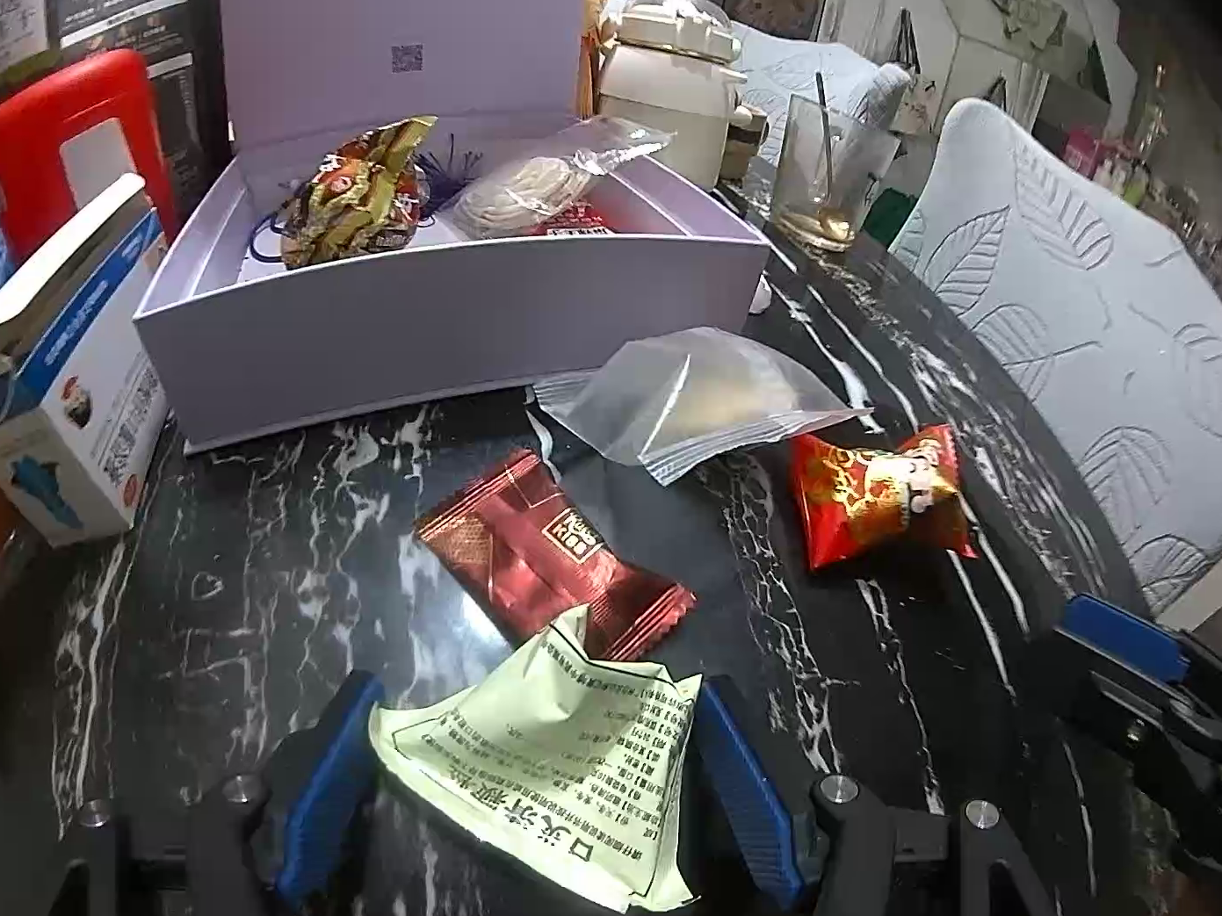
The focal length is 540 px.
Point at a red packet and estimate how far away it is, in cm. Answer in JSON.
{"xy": [856, 496], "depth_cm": 14.2}
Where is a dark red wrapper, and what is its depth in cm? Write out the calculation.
Location: (509, 536)
Endpoints: (501, 623), (589, 525)
Size in pixels = √((589 − 501)² + (623 − 525)²) = 132 px
Physical size ≈ 3.5 cm
Depth = focal length × physical size ÷ size in pixels = 540 × 3.5 ÷ 132 = 14.3 cm
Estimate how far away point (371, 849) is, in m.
0.102
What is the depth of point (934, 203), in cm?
31.8
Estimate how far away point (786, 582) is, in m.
0.150
